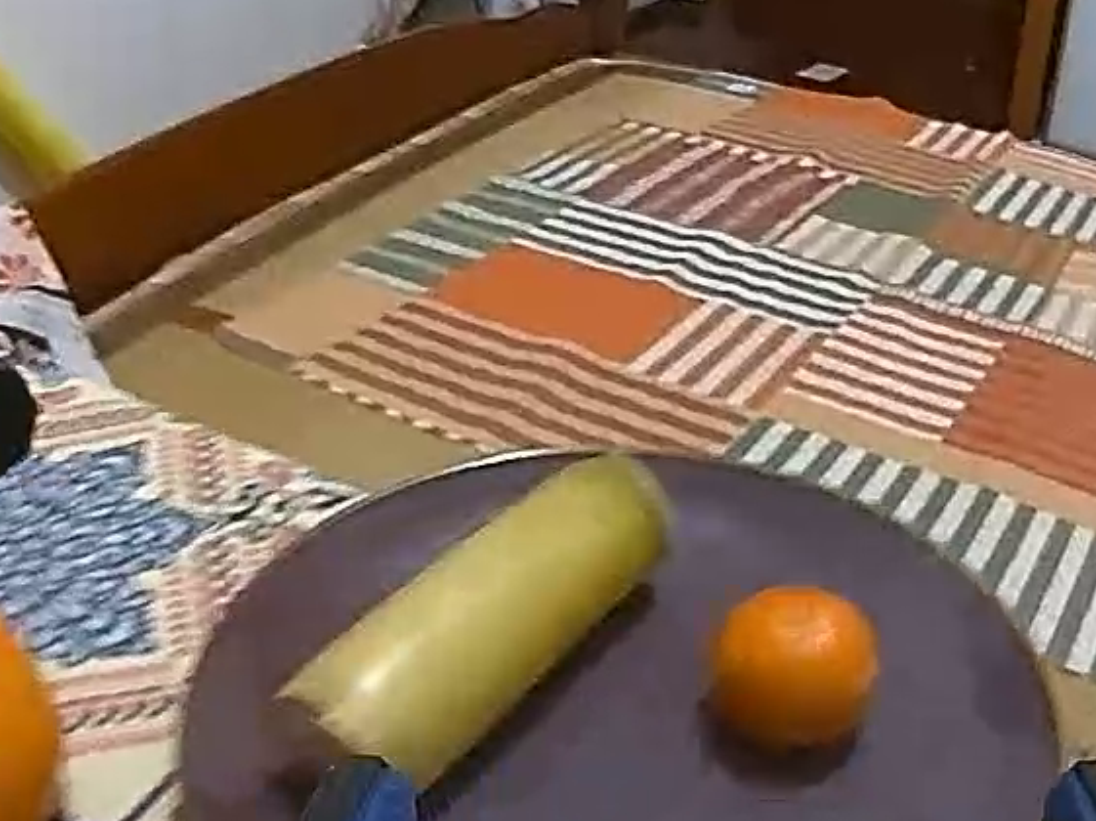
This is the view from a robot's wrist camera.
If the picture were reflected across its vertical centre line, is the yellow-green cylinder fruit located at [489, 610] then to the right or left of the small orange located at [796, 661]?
right
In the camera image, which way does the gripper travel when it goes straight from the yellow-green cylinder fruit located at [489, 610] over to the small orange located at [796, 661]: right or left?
right
